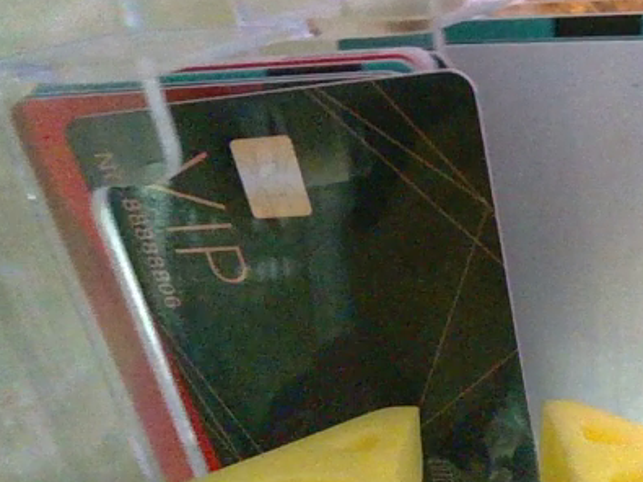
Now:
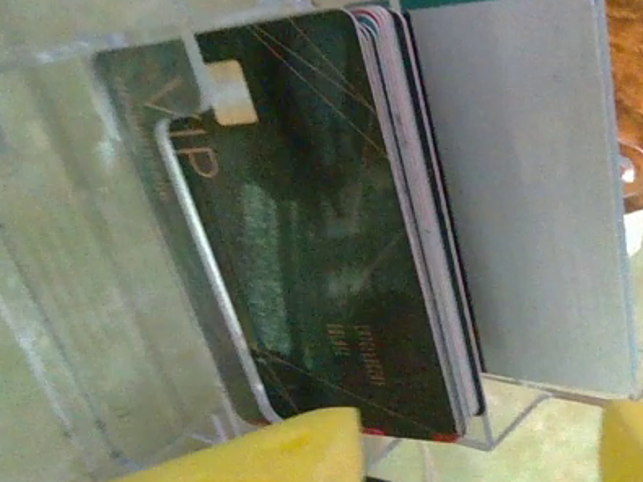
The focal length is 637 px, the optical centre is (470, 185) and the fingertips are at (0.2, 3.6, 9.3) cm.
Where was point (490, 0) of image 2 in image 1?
[551, 42]
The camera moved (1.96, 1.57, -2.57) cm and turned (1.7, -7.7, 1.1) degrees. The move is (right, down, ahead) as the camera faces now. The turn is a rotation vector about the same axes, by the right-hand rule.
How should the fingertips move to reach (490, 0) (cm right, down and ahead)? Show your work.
In image 1: (551, 42)
Lens distortion: small
Without the rotation = (551, 42) rotated by (-1.7, 7.7, -1.1) degrees = (637, 56)
Shift in x = 637 - 490 = 147 px
Pixels from centre = 637 - 470 = 167 px
Depth = (focal length × move right - pixels from centre × move ahead) / shift = (637 × 1.96 - 167 × (-2.57)) / 147 = (1248.52 - (-429.19)) / 147 = 1677.71 / 147 = 11.4 cm
Right of the camera = (x - centre x) × depth / focal length = (490 - 470) × 11.4 / 637 = 0.4 cm
Down from the camera = (y - centre y) × depth / focal length = (0 - 185) × 11.4 / 637 = -3.3 cm
From the fingertips = (right, down, depth) - fingertips = (0.4, -3.3, 11.4) - (0.2, 3.6, 9.3) = (0.2, -6.9, 2.1) cm
Between the fingers? no
